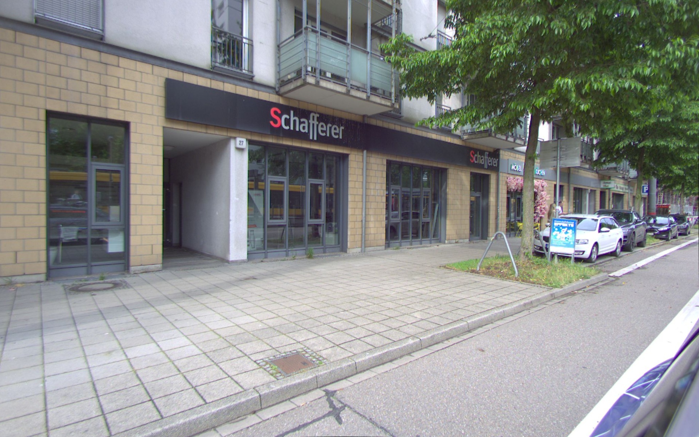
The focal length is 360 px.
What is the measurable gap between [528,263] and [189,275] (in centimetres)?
781

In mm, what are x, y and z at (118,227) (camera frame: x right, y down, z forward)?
(-4686, 261, 7475)

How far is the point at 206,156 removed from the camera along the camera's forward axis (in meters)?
9.95

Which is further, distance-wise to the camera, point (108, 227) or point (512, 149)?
point (512, 149)

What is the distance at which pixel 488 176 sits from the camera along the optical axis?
16.9 m

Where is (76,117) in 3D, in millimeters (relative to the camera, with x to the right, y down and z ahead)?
(-5197, -1805, 7000)

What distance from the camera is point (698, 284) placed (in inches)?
309

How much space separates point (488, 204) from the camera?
55.5 ft

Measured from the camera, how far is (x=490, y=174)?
16770 millimetres

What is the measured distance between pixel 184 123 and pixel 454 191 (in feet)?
34.6

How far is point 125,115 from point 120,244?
258 cm

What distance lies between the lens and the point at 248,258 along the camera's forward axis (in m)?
9.39

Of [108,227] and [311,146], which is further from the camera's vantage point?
[311,146]

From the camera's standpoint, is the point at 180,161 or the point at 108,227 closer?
the point at 108,227

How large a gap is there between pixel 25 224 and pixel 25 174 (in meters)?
0.84

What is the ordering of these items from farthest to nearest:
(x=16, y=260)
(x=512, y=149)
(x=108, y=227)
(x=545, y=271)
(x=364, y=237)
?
1. (x=512, y=149)
2. (x=364, y=237)
3. (x=545, y=271)
4. (x=108, y=227)
5. (x=16, y=260)

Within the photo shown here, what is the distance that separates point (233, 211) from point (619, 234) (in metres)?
13.1

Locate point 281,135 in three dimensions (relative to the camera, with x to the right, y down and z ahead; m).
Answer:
(-1.63, -1.97, 9.40)

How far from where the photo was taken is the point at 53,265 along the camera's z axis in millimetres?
6811

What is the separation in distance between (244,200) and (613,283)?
372 inches

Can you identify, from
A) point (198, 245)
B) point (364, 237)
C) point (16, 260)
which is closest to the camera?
point (16, 260)

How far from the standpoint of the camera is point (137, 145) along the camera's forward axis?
7.32 m

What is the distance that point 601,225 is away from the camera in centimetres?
1195
